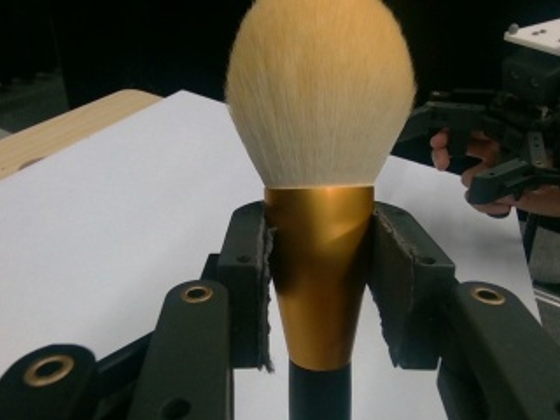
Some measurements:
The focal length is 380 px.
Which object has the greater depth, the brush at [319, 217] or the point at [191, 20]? The farther one is the point at [191, 20].
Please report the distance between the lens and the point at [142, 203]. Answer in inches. Roughly 14.5 in from the viewpoint.
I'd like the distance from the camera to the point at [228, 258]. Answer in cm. I'd estimate 7.3 cm.
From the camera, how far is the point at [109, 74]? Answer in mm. Roughly 1411 mm.
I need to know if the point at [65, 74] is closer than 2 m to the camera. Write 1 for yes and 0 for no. 1
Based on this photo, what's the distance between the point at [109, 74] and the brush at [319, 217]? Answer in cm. Around 155.9 cm.
